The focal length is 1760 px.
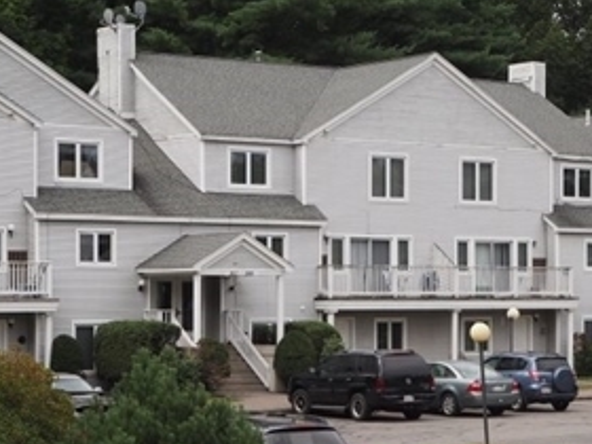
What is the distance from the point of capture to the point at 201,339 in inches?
2072

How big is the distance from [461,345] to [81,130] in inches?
589

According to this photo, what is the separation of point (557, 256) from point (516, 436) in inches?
930

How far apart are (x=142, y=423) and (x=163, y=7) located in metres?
52.8

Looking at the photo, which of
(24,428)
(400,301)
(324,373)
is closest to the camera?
(24,428)

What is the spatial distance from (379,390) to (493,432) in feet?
14.3

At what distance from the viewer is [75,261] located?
5315 centimetres

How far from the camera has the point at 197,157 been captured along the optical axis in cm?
5728

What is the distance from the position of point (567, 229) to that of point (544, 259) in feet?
4.41

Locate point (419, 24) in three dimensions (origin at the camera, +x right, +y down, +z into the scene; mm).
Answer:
(5508, -8791, 78610)

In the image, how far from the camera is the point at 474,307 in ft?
193

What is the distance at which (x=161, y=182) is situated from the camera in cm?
5661

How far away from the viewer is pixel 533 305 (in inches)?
2348

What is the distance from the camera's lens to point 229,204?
2228 inches

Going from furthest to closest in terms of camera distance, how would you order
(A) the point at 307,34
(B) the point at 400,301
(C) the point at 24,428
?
1. (A) the point at 307,34
2. (B) the point at 400,301
3. (C) the point at 24,428

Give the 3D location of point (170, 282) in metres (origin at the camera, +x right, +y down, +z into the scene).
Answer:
(-3.89, 1.88, 55.15)

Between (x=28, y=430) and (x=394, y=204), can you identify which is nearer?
(x=28, y=430)

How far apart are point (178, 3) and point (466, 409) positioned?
105 ft

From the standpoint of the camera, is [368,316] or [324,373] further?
[368,316]

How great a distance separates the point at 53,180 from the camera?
178 ft

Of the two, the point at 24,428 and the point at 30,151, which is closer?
the point at 24,428

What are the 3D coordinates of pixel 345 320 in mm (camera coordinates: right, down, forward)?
(1633, 3239, 58045)

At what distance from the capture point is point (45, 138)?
5412 centimetres
